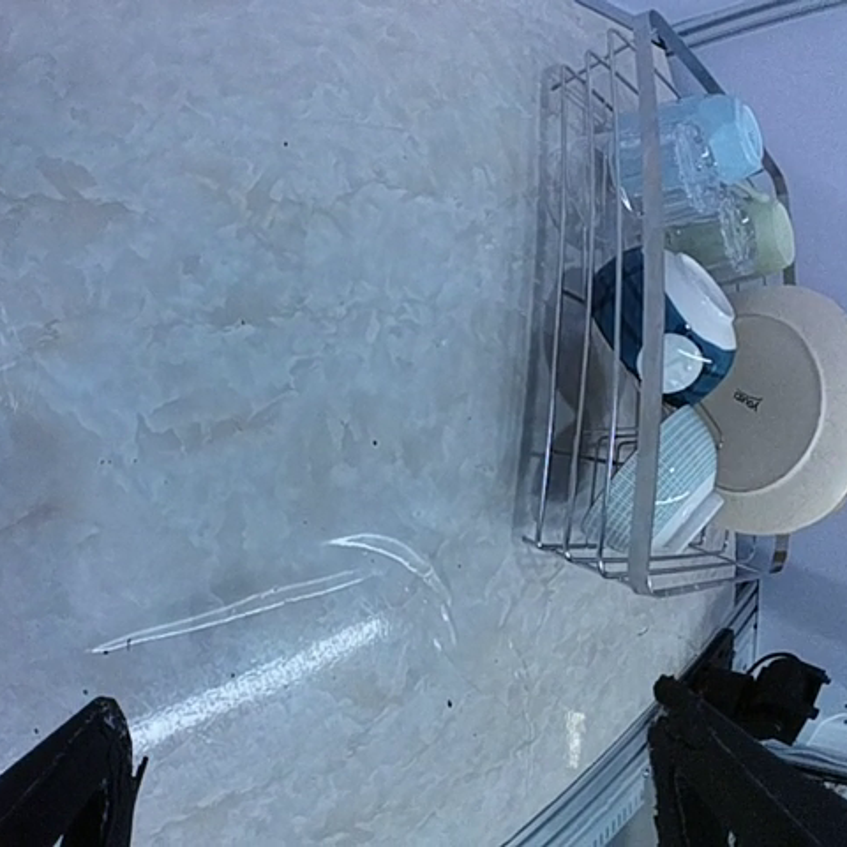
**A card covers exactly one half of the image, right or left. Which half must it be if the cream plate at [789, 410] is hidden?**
Right.

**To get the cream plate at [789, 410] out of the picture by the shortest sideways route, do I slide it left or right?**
Right.

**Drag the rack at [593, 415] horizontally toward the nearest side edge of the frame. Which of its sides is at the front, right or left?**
Right.

